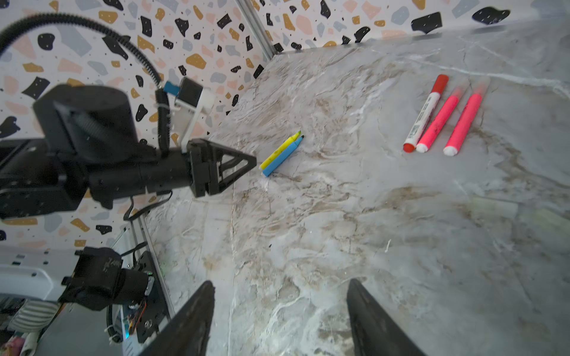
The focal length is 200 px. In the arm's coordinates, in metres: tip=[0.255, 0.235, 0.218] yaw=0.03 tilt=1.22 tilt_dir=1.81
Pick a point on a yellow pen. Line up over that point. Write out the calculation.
Yellow pen: pixel (291, 138)
Where the gripper would land: (365, 326)
Gap right in the image ≈ -0.066 m
Gap up in the image ≈ 0.322 m
Image right, in the arm's axes = (cos(yaw), sin(yaw)) = (cos(0.03), sin(0.03)) = (1.000, 0.030)
Image up, in the arm's axes = (-sin(yaw), cos(yaw)) = (-0.030, 1.000)
Move = gap right × image right + gap up × image up = -0.066 × (1.000, 0.030) + 0.322 × (-0.030, 1.000) = (-0.076, 0.320) m
Target = tip + move = (0.255, 0.235) + (-0.076, 0.320) = (0.179, 0.555) m
Distance to move = √((-0.076)² + 0.320²) = 0.329 m
Lined up before the move (within 0.02 m)? 0.329 ≥ 0.02, so no
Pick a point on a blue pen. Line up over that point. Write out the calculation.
Blue pen: pixel (278, 161)
Where the gripper would land: (365, 326)
Gap right in the image ≈ -0.105 m
Gap up in the image ≈ 0.279 m
Image right, in the arm's axes = (cos(yaw), sin(yaw)) = (cos(0.03), sin(0.03)) = (1.000, 0.030)
Image up, in the arm's axes = (-sin(yaw), cos(yaw)) = (-0.030, 1.000)
Move = gap right × image right + gap up × image up = -0.105 × (1.000, 0.030) + 0.279 × (-0.030, 1.000) = (-0.113, 0.276) m
Target = tip + move = (0.255, 0.235) + (-0.113, 0.276) = (0.142, 0.511) m
Distance to move = √((-0.113)² + 0.276²) = 0.298 m
Lined up before the move (within 0.02 m)? 0.298 ≥ 0.02, so no
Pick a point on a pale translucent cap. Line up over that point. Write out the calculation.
Pale translucent cap: pixel (484, 82)
Where the gripper would land: (365, 326)
Gap right in the image ≈ 0.252 m
Gap up in the image ≈ 0.274 m
Image right, in the arm's axes = (cos(yaw), sin(yaw)) = (cos(0.03), sin(0.03)) = (1.000, 0.030)
Image up, in the arm's axes = (-sin(yaw), cos(yaw)) = (-0.030, 1.000)
Move = gap right × image right + gap up × image up = 0.252 × (1.000, 0.030) + 0.274 × (-0.030, 1.000) = (0.244, 0.282) m
Target = tip + move = (0.255, 0.235) + (0.244, 0.282) = (0.499, 0.517) m
Distance to move = √(0.244² + 0.282²) = 0.373 m
Lined up before the move (within 0.02 m)? 0.373 ≥ 0.02, so no
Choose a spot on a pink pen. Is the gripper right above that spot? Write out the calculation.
Pink pen: pixel (432, 131)
Where the gripper would land: (365, 326)
Gap right in the image ≈ 0.156 m
Gap up in the image ≈ 0.210 m
Image right, in the arm's axes = (cos(yaw), sin(yaw)) = (cos(0.03), sin(0.03)) = (1.000, 0.030)
Image up, in the arm's axes = (-sin(yaw), cos(yaw)) = (-0.030, 1.000)
Move = gap right × image right + gap up × image up = 0.156 × (1.000, 0.030) + 0.210 × (-0.030, 1.000) = (0.150, 0.215) m
Target = tip + move = (0.255, 0.235) + (0.150, 0.215) = (0.405, 0.450) m
Distance to move = √(0.150² + 0.215²) = 0.262 m
Lined up (within 0.02 m)? 0.262 ≥ 0.02, so no
